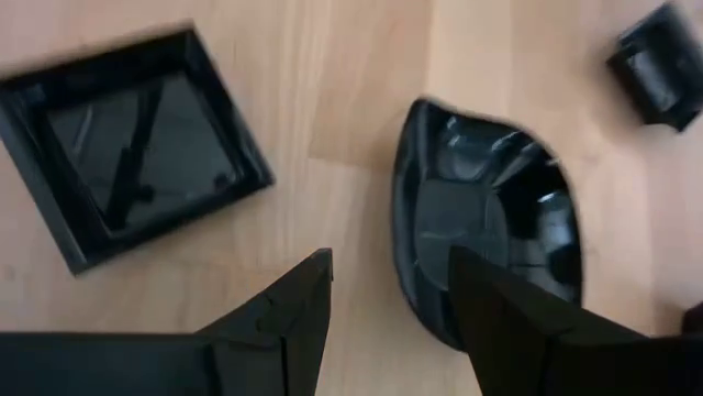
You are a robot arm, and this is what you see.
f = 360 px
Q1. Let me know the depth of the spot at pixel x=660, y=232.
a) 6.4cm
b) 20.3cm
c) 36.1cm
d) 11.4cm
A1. b) 20.3cm

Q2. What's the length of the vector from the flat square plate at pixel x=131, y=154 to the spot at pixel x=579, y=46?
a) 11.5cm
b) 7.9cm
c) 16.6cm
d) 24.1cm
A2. d) 24.1cm

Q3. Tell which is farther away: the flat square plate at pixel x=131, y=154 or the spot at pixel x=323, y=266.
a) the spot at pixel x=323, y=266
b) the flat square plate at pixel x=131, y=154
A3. b) the flat square plate at pixel x=131, y=154

